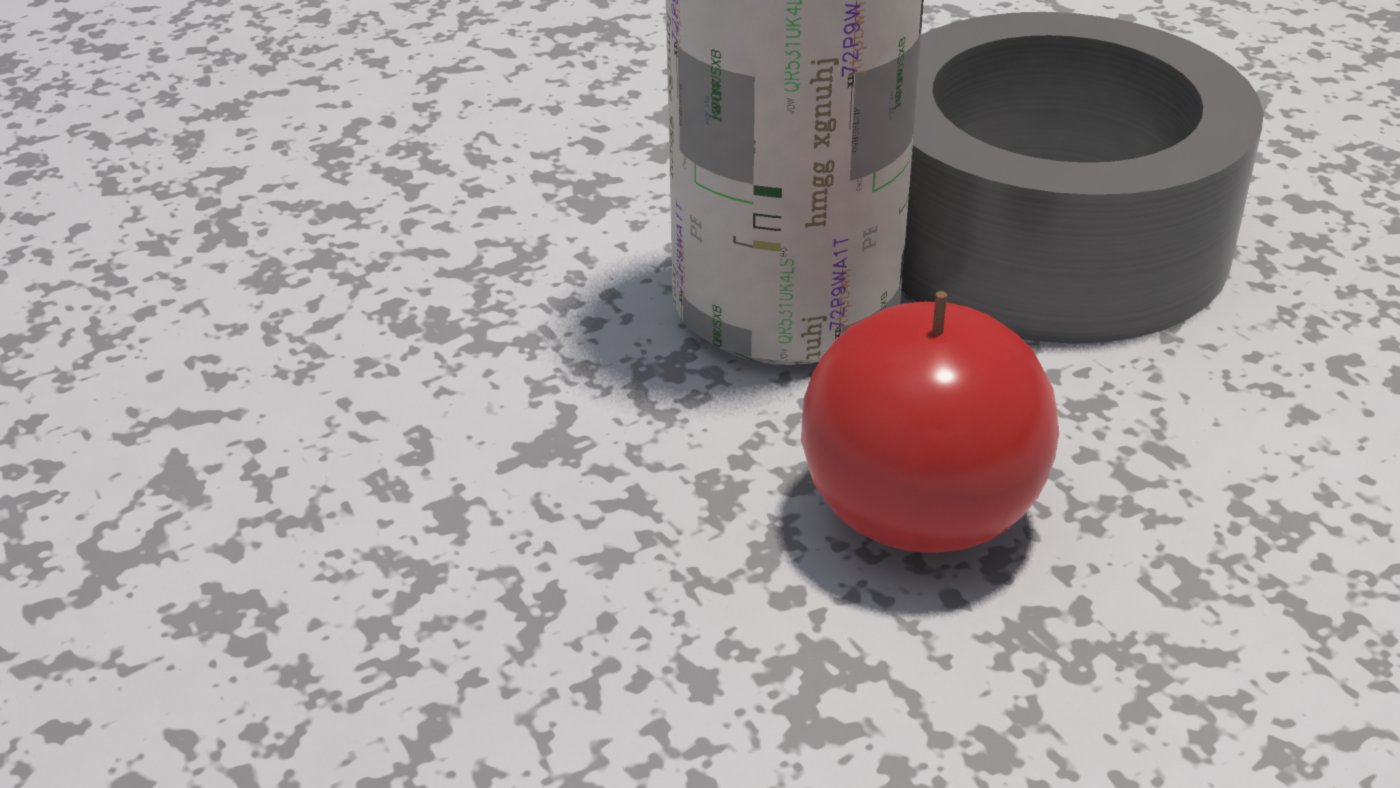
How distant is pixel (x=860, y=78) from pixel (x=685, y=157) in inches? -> I'd say 2.1 in.
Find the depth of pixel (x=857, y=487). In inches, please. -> Approximately 14.7 in.
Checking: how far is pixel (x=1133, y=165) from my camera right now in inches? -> I'd estimate 17.5 in.
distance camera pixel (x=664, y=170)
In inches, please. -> Approximately 21.3 in.
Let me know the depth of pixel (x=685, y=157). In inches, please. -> Somewhere near 16.9 in.
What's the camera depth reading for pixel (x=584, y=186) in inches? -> Pixel (x=584, y=186) sits about 21.0 in away.
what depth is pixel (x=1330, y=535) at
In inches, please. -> Looks like 15.8 in.
